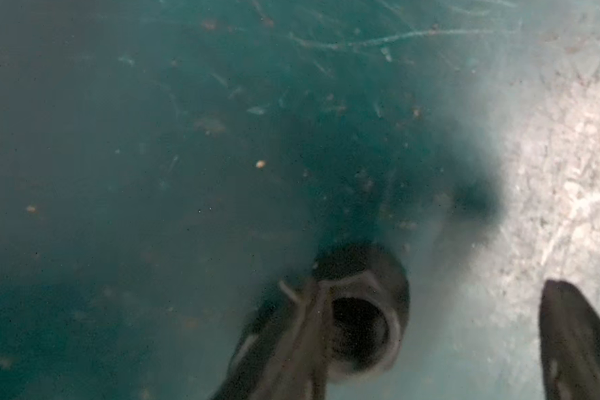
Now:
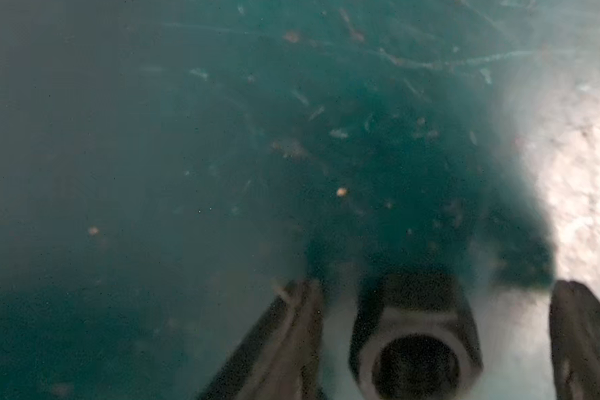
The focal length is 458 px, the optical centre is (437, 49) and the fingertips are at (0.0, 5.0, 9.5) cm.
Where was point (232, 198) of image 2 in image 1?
[160, 173]
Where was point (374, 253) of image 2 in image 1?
[293, 219]
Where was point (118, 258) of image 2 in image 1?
[54, 234]
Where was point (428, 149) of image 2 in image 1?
[338, 122]
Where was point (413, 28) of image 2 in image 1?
[318, 13]
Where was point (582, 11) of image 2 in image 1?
out of view
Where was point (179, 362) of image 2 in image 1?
[116, 330]
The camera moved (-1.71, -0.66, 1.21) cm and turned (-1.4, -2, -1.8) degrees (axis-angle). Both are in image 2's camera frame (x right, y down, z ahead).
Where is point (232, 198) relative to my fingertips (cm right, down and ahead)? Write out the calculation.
Match in image 1: (160, 173)
Lens distortion: small
Corrected for the turn = (160, 173) rotated by (1.4, 2, 1.8) degrees = (180, 150)
Parallax in x = 180 - 232 = -52 px
Pixels from centre = 180 - 437 = -257 px
Depth = (focal length * move right - pixels from centre * move ahead) / parallax = (458 * (-1.71) - (-257) * 1.21) / (-52) = (-783.18 - (-310.97)) / (-52) = -472.21 / (-52) = 9.1 cm
Right of the camera ≈ -4.1 cm
Down from the camera ≈ 2.8 cm
From the fingertips = (right, down, depth) - fingertips = (-4.1, 2.8, 9.1) - (0.0, 5.0, 9.5) = (-4.1, -2.2, -0.4) cm
Would the fingertips close on that exact spot? no
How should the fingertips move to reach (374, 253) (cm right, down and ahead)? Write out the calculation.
Match in image 1: (293, 219)
Lens distortion: small
Corrected for the turn = (293, 219) rotated by (1.4, 2, 1.8) degrees = (307, 200)
Parallax in x = 307 - 374 = -67 px
Pixels from centre = 307 - 437 = -130 px
Depth = (focal length * move right - pixels from centre * move ahead) / parallax = (458 * (-1.71) - (-130) * 1.21) / (-67) = (-783.18 - (-157.3)) / (-67) = -625.88 / (-67) = 9.3 cm
Right of the camera ≈ -1.3 cm
Down from the camera ≈ 3.9 cm
From the fingertips = (right, down, depth) - fingertips = (-1.3, 3.9, 9.3) - (0.0, 5.0, 9.5) = (-1.3, -1.1, -0.2) cm
Would the fingertips close on that exact spot? maybe
